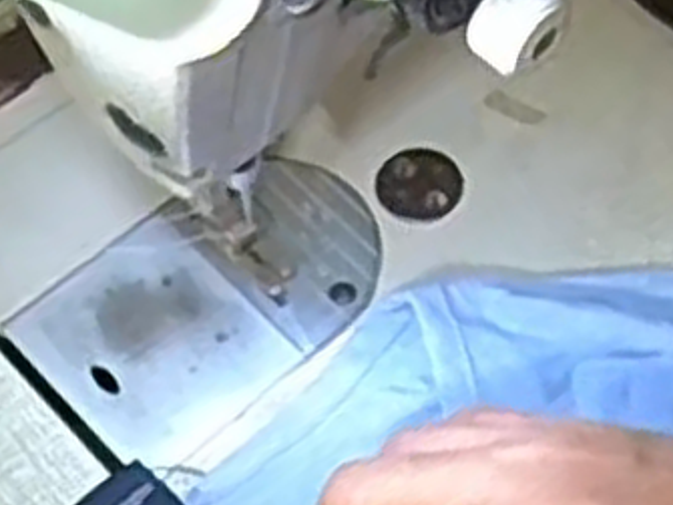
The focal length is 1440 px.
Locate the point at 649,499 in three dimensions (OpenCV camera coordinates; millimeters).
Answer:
(64, 50, 288)

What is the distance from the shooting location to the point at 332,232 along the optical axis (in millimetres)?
401

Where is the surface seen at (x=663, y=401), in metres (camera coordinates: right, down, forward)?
(0.083, 0.038, 0.359)

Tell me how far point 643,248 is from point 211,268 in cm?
12.0

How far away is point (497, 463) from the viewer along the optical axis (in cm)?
29.8

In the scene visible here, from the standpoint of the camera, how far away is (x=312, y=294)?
39.2 centimetres

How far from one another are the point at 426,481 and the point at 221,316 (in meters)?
0.105

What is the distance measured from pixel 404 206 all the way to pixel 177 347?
7.5 cm

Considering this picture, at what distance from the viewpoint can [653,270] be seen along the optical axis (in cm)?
39.0

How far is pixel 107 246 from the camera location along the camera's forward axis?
1.327 feet

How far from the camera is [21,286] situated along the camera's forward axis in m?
0.399

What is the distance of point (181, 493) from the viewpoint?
36.3 centimetres

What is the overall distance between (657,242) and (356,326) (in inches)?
3.49

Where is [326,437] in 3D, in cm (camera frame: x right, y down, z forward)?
(-0.2, 4.7, 36.6)

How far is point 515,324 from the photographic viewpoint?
37.1 cm

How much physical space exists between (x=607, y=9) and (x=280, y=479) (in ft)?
0.579

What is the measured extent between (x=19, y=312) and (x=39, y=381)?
0.075 feet

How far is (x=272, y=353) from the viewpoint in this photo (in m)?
0.384
